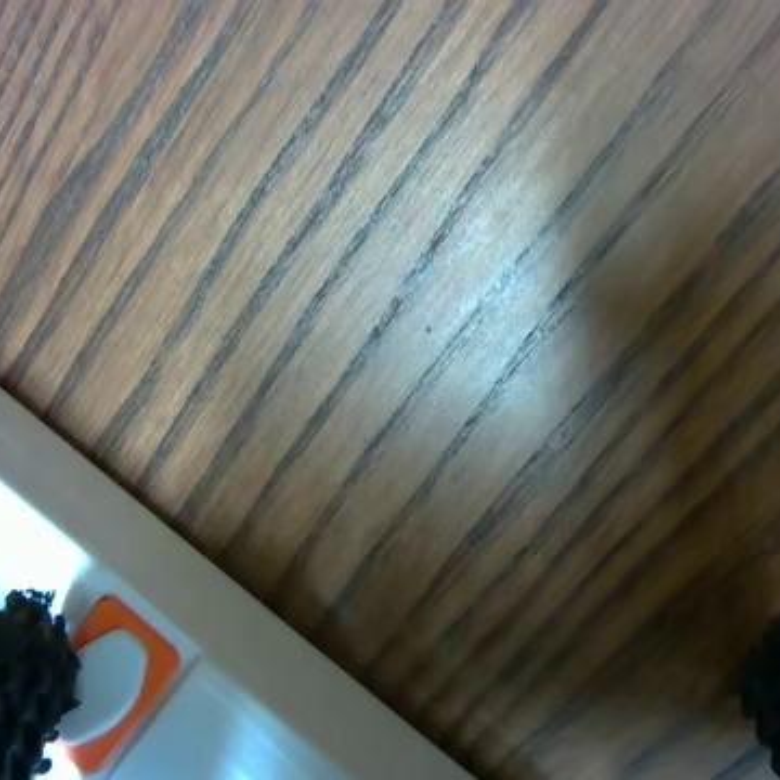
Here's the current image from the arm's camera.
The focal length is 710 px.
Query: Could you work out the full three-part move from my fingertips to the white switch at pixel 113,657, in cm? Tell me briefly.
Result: 4.5 cm left, 0.7 cm down and 0.4 cm forward in the gripper frame.
